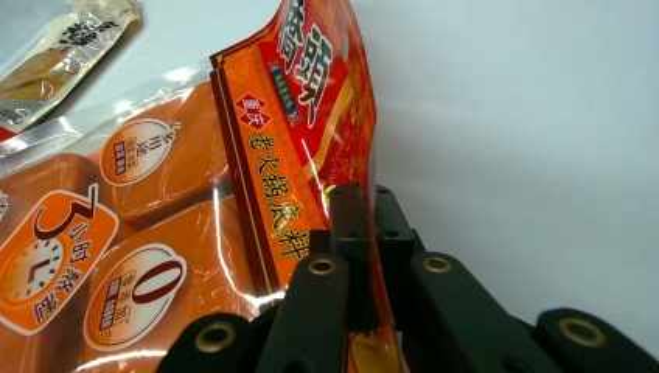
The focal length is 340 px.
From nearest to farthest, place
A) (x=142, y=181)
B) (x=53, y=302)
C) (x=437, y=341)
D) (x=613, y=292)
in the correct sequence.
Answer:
(x=437, y=341)
(x=613, y=292)
(x=53, y=302)
(x=142, y=181)

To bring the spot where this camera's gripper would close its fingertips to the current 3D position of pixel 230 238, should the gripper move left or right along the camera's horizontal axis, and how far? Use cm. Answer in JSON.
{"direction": "left", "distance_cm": 4.2}

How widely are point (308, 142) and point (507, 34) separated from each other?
0.104m

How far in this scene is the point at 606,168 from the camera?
0.109 m

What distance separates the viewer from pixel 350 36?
0.339 ft

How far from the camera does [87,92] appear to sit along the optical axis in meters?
0.233

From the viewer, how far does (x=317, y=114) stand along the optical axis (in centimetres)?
12.6

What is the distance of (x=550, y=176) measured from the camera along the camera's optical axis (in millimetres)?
113

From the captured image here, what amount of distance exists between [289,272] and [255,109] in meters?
0.087

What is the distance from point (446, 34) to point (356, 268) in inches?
5.21

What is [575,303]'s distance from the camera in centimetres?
9.4

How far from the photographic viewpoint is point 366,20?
18.1cm

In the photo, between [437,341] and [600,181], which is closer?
[437,341]

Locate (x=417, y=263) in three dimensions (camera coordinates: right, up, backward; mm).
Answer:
(18, -16, -70)

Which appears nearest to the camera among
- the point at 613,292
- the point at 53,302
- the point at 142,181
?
the point at 613,292

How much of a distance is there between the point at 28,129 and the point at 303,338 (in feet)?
0.832

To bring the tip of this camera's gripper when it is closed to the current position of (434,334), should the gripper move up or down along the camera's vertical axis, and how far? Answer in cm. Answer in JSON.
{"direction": "down", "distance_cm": 1.9}

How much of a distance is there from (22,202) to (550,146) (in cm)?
21.9

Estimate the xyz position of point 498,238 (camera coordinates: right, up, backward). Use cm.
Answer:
(5.5, -1.7, -10.9)

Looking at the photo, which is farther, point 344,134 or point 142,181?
point 142,181

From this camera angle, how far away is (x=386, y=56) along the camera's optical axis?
16.4 cm

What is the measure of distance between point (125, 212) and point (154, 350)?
6.9 centimetres

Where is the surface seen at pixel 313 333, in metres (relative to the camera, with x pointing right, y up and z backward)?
(-0.002, -0.023, -0.052)

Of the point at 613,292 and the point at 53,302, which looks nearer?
the point at 613,292

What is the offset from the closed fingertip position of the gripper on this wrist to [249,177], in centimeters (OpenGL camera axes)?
(-3.9, 1.0, -1.4)

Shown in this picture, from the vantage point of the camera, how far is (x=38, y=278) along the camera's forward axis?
0.413ft

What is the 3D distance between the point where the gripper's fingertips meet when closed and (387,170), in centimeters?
2.8
